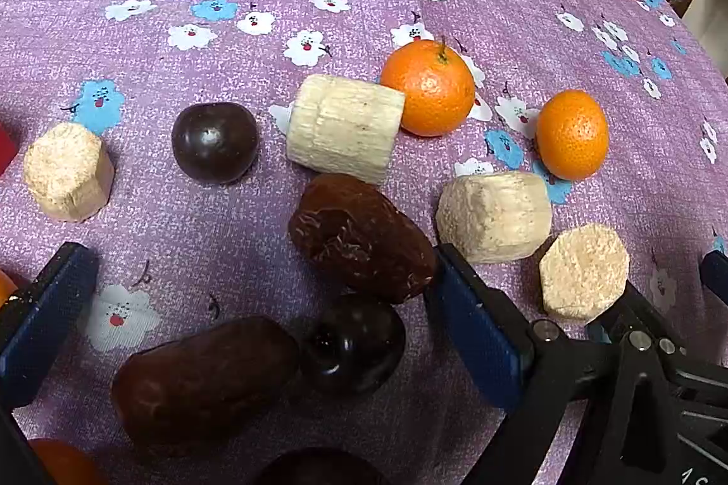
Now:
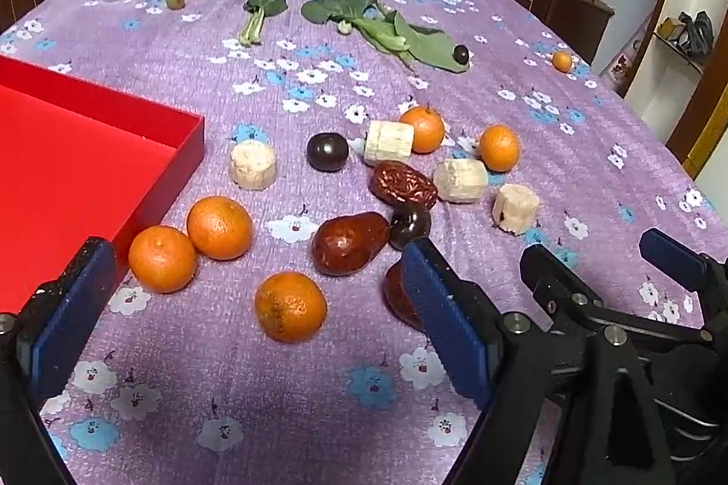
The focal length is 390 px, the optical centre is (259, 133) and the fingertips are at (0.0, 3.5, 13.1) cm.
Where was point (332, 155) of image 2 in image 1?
[219, 151]
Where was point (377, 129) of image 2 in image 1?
[315, 102]
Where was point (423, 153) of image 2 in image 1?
[428, 138]
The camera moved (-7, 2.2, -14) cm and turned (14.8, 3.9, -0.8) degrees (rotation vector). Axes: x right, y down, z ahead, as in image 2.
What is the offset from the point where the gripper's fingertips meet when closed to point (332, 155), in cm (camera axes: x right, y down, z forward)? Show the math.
In image 1: (219, 151)
Lens distortion: small
Without the rotation = (219, 151) rotated by (-14.8, -3.9, 0.8) degrees = (188, 255)
Disparity in x = 188 - 332 = -144 px
Pixels from centre = 188 - 259 = -71 px
Depth = (focal length * move right - pixels from centre * move ahead) / disparity = (390 * (-7) - (-71) * (-14)) / (-144) = (-2730 - 994) / (-144) = -3724 / (-144) = 25.9 cm
Right of the camera = (x - centre x) * depth / focal length = (332 - 259) * 25.9 / 390 = 4.8 cm
Down from the camera = (y - centre y) * depth / focal length = (155 - 133) * 25.9 / 390 = 1.5 cm
Offset = (right, down, depth) - fingertips = (4.8, 1.5, 25.9) - (0.0, 3.5, 13.1) = (4.8, -2.0, 12.8) cm
If I closed now, would that point be between the fingertips? no
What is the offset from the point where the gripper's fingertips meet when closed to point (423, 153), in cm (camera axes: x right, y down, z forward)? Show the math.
In image 1: (428, 138)
Lens distortion: small
Without the rotation = (428, 138) rotated by (-14.8, -3.9, 0.8) degrees = (402, 242)
Disparity in y = 242 - 153 = 89 px
Pixels from centre = 242 - 133 = 109 px
Depth = (focal length * move down - pixels from centre * move ahead) / disparity = (390 * 2.2 - 109 * (-14)) / 89 = (858 - (-1526)) / 89 = 2384 / 89 = 26.8 cm
Right of the camera: about 12.1 cm
Down from the camera: about 1.5 cm
Offset = (right, down, depth) - fingertips = (12.1, 1.5, 26.8) - (0.0, 3.5, 13.1) = (12.1, -2.0, 13.7) cm
If I closed now, would that point be between the fingertips? no
